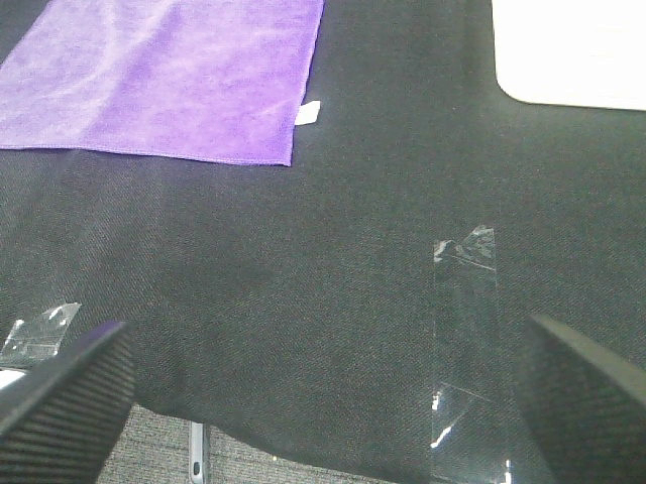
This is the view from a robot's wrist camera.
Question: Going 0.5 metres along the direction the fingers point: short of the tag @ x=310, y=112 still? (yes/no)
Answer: no

